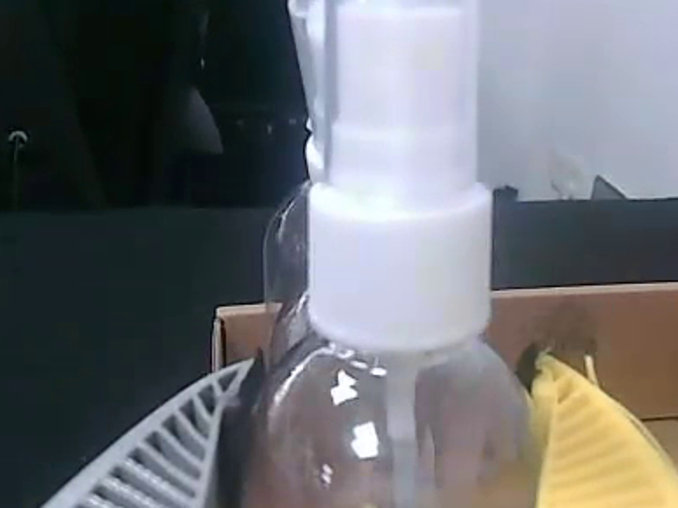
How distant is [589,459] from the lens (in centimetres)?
10.1

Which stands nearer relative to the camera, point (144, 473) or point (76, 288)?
point (144, 473)

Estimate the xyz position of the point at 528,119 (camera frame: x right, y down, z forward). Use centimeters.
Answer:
(36.2, -25.7, 150.7)

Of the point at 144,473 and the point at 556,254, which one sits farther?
the point at 556,254

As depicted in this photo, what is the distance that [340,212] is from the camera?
0.098 metres

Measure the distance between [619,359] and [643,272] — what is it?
136mm

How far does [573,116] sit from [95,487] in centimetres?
138.9

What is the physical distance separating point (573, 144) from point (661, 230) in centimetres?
101.0

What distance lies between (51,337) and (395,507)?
0.236 metres

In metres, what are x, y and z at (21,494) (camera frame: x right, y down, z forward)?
(-0.091, 0.069, 0.236)

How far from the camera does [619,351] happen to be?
0.853ft

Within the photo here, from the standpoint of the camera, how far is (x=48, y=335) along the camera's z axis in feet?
1.007

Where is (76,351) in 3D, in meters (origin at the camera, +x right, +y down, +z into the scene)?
(-0.096, 0.036, 0.299)

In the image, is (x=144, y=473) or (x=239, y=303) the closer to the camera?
(x=144, y=473)

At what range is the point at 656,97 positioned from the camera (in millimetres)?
1144

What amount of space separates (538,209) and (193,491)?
377 mm

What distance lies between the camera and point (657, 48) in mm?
1132

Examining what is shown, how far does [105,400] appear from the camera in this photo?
27.5 cm

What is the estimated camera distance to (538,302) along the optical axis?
252mm

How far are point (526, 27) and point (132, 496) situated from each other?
4.942ft

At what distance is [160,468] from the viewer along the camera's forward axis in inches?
3.88
